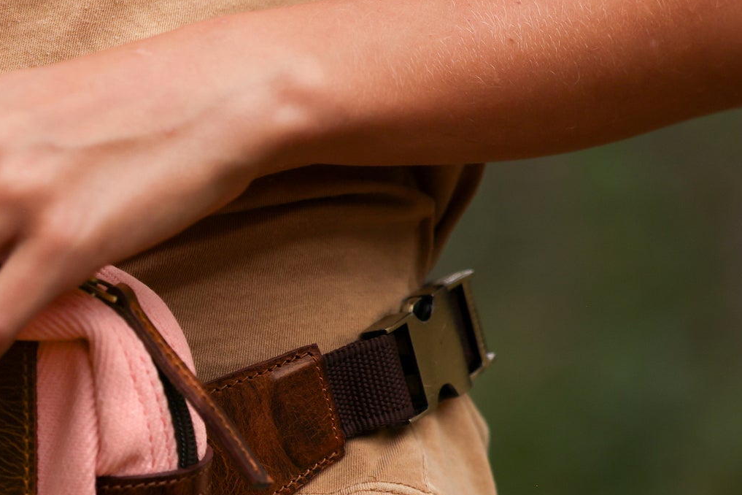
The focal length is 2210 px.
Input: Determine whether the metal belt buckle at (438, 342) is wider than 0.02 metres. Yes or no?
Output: Yes.
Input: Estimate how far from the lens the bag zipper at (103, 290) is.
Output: It's about 0.657 metres away.
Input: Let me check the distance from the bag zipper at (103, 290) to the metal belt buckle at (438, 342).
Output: Close to 0.142 metres.
